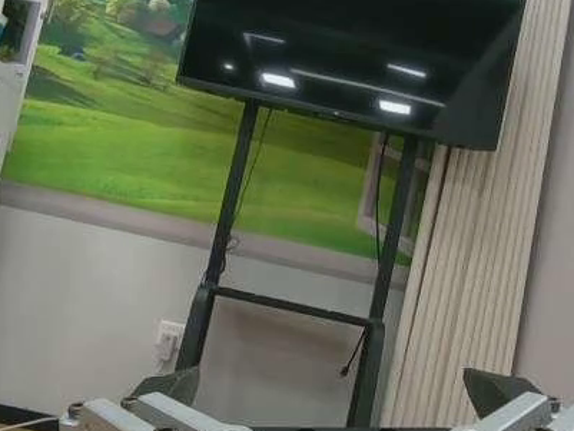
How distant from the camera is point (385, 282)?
1.670 m

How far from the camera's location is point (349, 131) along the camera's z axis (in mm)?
1855

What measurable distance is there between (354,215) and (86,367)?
3.237 ft

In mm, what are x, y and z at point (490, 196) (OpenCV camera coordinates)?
(624, -57, 1701)

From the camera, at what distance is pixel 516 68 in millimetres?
1755

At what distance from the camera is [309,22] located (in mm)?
1649

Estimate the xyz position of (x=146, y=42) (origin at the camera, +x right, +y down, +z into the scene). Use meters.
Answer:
(-0.457, -0.565, 1.882)

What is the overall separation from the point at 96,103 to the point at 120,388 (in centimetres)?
92.1

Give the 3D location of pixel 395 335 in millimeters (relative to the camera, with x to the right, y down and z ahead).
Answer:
(350, 386, 1767)

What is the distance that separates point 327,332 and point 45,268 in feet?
3.040

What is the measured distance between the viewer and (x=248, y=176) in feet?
6.039

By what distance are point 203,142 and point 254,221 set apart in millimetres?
304

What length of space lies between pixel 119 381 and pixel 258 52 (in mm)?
1101

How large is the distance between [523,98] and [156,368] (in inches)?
56.40

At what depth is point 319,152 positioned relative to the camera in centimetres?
185.2

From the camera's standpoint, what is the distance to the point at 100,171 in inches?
72.32

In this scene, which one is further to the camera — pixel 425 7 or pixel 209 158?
pixel 209 158

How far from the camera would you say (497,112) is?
1613 mm

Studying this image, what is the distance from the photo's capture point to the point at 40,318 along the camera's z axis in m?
1.788

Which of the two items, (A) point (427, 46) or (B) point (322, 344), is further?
(B) point (322, 344)
